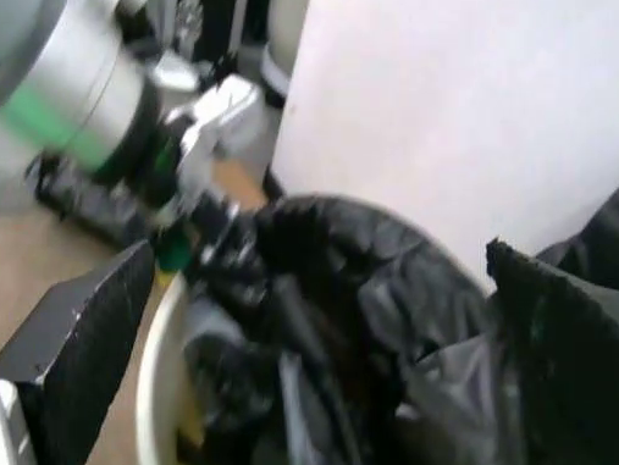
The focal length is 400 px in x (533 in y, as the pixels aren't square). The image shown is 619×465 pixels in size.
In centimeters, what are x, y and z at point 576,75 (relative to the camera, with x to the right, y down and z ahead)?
(30.3, -13.4, 47.5)

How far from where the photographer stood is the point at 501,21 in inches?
20.99

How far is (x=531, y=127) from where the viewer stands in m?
0.515

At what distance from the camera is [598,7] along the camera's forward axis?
1.495 feet

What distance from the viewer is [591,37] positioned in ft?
1.520

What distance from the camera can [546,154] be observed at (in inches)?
19.84

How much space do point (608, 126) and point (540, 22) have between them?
0.398 feet

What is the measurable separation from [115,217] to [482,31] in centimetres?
59.1

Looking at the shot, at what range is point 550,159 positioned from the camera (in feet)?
1.647

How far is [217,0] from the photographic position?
114.4cm

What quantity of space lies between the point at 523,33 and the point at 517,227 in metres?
0.182

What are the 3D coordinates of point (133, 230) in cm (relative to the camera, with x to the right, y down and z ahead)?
(-30.2, -0.3, 65.5)

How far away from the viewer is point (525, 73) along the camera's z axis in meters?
0.516

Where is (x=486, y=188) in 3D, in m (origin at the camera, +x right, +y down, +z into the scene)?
(0.242, -0.045, 0.564)

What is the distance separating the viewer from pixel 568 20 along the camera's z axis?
1.568 ft

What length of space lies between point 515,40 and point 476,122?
8.6 cm
